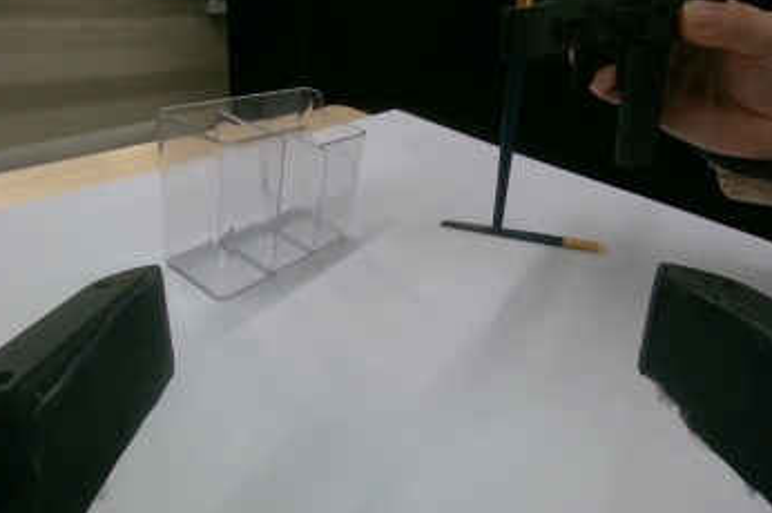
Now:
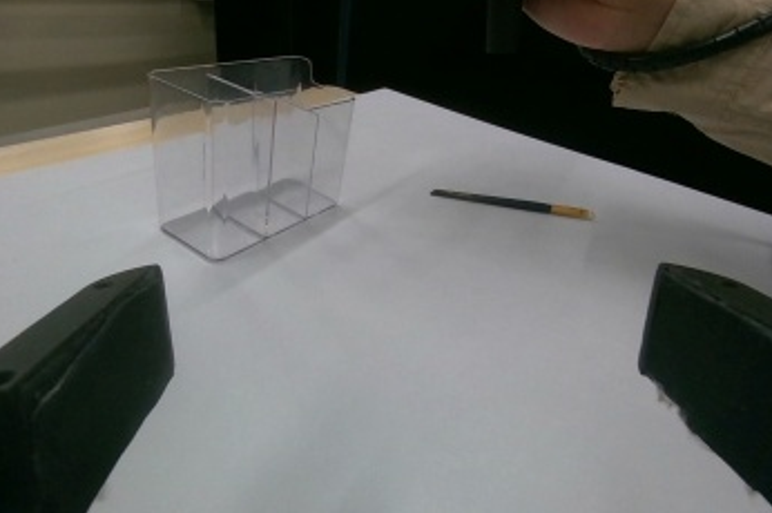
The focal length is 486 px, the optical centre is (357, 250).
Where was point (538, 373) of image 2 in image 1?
[549, 425]
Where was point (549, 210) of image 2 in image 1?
[562, 243]
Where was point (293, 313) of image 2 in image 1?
[298, 356]
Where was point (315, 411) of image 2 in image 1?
[319, 466]
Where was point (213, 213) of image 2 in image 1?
[219, 246]
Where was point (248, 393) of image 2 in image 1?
[251, 446]
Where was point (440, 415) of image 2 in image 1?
[448, 472]
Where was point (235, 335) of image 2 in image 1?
[239, 380]
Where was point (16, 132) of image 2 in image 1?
[29, 143]
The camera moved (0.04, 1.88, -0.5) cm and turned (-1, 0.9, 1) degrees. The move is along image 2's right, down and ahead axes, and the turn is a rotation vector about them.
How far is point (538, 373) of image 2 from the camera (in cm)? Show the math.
Match in image 1: (549, 425)
Lens distortion: small
Without the rotation = (549, 425) rotated by (1, -0.9, -1) degrees = (542, 411)
Parallax in y = 411 - 373 = 38 px
Pixels from centre = 411 - 250 = 161 px
Depth = (focal length · move down - pixels from centre · move ahead) / parallax = (486 · 1.88 - 161 · (-0.5)) / 38 = (913.68 - (-80.5)) / 38 = 994.18 / 38 = 26.2 cm
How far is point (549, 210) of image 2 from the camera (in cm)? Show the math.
Match in image 1: (562, 243)
Lens distortion: small
Without the rotation = (562, 243) rotated by (1, -0.9, -1) degrees = (553, 231)
Parallax in y = 231 - 210 = 21 px
Pixels from centre = 231 - 250 = -19 px
Depth = (focal length · move down - pixels from centre · move ahead) / parallax = (486 · 1.88 - (-19) · (-0.5)) / 21 = (913.68 - 9.5) / 21 = 904.18 / 21 = 43.1 cm
